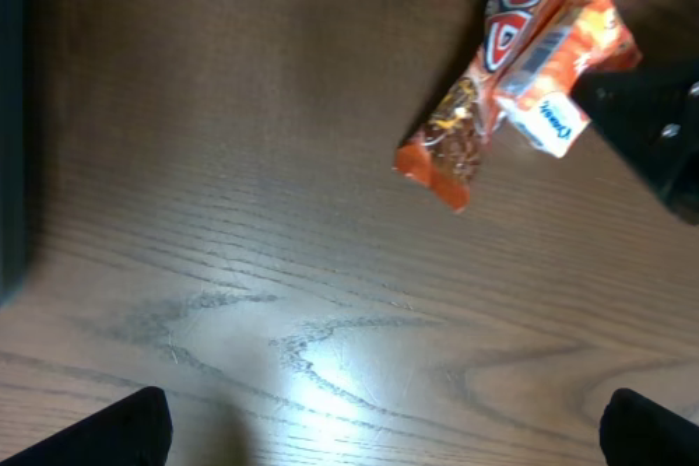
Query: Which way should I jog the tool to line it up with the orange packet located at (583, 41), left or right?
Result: right
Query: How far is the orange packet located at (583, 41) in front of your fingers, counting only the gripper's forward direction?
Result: 186mm
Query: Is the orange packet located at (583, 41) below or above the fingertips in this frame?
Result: above
